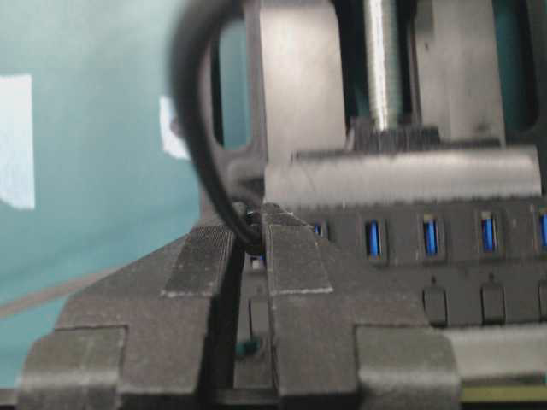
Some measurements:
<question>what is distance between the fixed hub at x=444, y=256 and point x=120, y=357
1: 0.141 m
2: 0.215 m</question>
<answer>1</answer>
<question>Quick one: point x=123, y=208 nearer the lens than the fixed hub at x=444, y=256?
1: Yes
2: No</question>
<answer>2</answer>
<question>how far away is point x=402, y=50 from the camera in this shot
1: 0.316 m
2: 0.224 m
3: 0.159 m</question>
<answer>2</answer>
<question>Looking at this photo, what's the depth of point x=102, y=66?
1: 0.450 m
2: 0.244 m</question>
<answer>2</answer>
